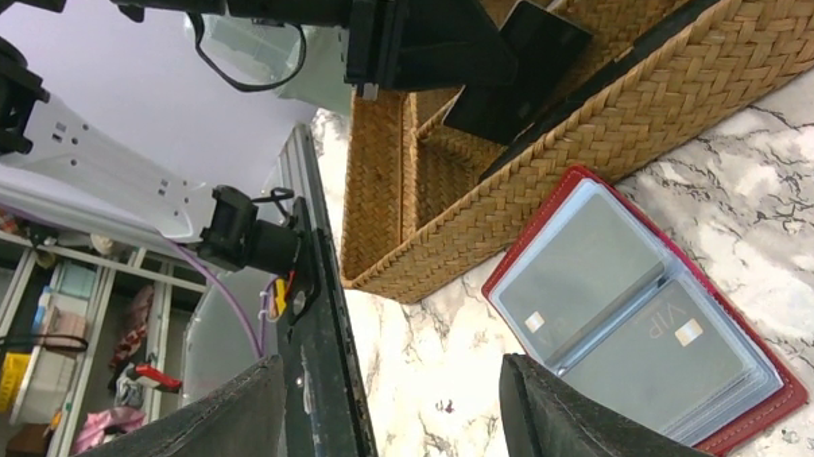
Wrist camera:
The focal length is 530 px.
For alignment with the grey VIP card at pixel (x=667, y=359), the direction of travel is right.
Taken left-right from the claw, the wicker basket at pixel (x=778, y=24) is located 15.0 cm to the right.
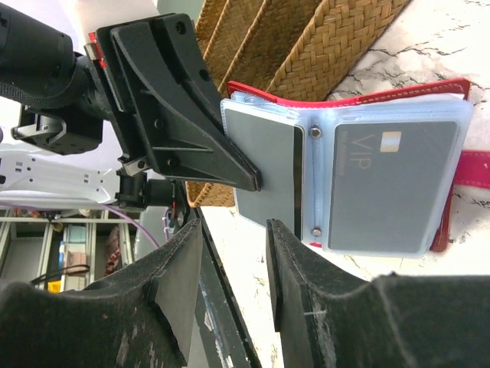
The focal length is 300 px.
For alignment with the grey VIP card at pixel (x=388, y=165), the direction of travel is right.
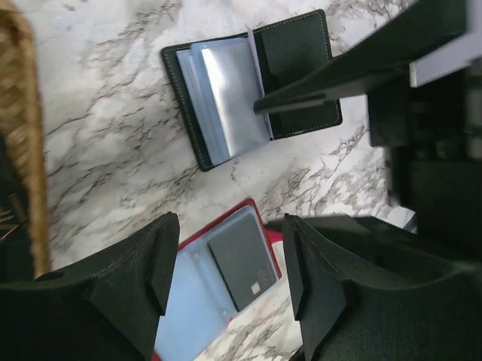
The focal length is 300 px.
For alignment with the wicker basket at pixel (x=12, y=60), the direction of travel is left.
